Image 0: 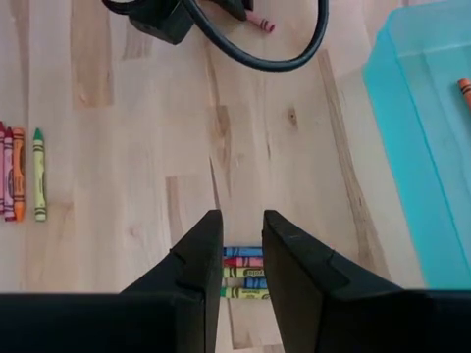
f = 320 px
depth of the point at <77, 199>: It's 28.9 centimetres away.
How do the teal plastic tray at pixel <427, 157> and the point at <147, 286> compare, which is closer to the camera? The point at <147, 286>.
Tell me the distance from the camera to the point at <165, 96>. It's 31.2 centimetres away.
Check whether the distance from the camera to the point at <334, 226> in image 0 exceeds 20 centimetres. yes
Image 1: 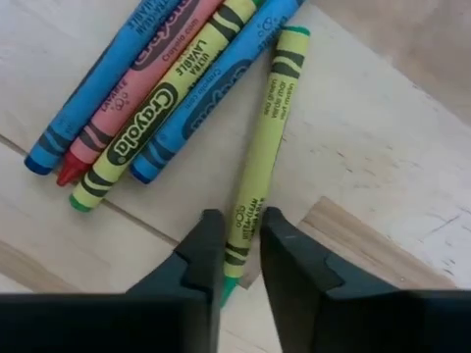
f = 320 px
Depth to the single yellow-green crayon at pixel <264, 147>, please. It's 9.8 centimetres away.
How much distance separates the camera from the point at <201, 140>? 10.1 centimetres.
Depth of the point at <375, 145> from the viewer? Approximately 10.7 centimetres.
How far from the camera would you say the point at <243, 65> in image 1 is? Maybe 9.0 centimetres.
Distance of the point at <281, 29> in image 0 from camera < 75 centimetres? yes
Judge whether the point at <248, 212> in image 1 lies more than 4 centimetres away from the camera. yes
